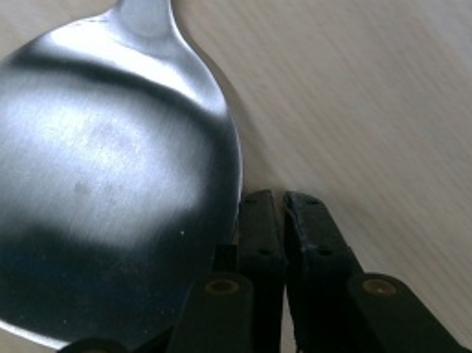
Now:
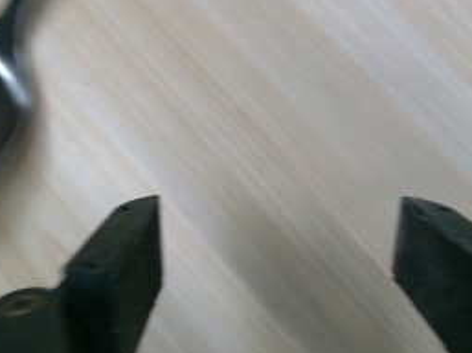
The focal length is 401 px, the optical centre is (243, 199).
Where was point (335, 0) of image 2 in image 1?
out of view
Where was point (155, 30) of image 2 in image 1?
out of view
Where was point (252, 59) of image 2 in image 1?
out of view
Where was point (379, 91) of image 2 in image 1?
out of view
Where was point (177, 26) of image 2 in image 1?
out of view
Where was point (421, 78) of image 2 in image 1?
out of view
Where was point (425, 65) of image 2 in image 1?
out of view
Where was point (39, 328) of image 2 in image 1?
on the gripper
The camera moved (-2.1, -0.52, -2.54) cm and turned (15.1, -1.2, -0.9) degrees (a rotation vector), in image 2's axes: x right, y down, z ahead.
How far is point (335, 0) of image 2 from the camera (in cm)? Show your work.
In image 1: out of view, so can't triangulate
Depth by eye: about 13.5 cm
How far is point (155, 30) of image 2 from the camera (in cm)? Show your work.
In image 1: out of view, so can't triangulate
Depth by eye: about 14.3 cm
